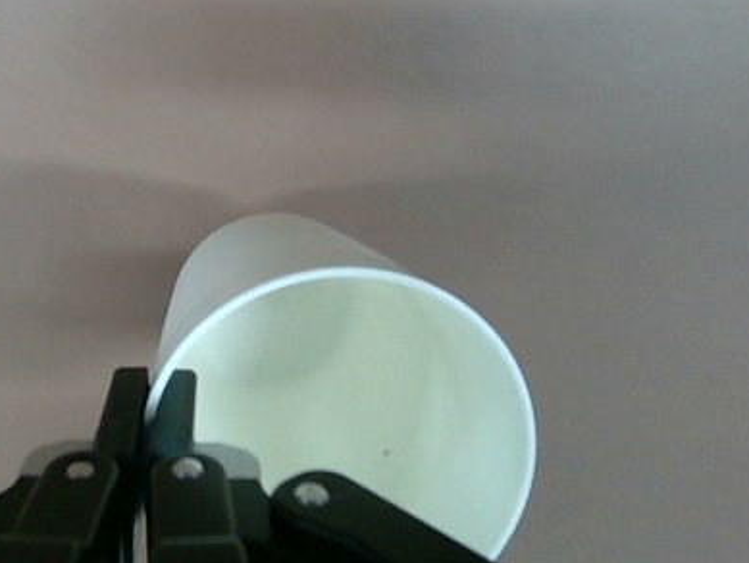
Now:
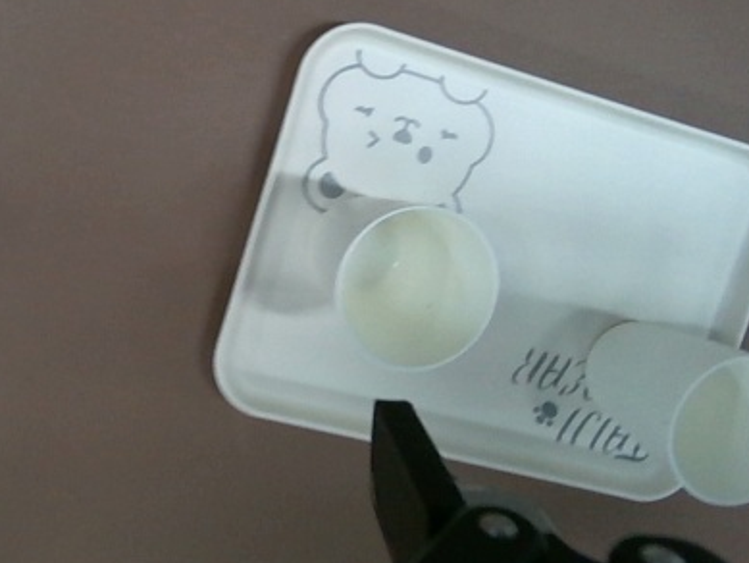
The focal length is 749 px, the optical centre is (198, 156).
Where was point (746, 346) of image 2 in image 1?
out of view
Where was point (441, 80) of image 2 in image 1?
out of view
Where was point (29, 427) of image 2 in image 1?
[728, 444]
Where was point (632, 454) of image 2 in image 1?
out of view
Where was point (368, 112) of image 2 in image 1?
out of view
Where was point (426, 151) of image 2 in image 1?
out of view
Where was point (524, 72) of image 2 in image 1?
out of view
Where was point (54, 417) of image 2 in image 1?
out of view
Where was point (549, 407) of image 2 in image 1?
out of view
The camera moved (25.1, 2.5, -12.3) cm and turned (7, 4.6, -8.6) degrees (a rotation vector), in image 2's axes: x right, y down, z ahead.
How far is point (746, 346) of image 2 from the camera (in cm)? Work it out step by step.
Match in image 1: out of view, so can't triangulate
Depth: about 45.5 cm
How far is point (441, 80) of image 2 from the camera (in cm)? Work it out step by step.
Match in image 1: out of view, so can't triangulate
Depth: about 40.8 cm
